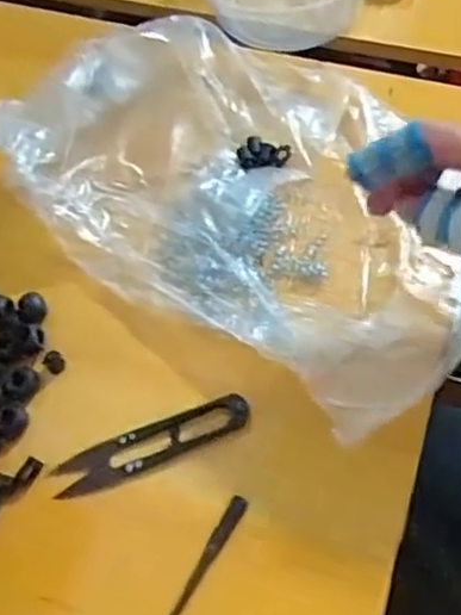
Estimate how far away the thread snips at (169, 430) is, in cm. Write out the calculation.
Edge pixels: (54, 497), (249, 418)
Physical size ≈ 10.9 cm
Apparent size = √((249 - 54)² + (497 - 418)²) = 210 px
Focal length ≈ 740 px
Depth = focal length · physical size / apparent size = 740 · 10.9 / 210 = 38.4 cm
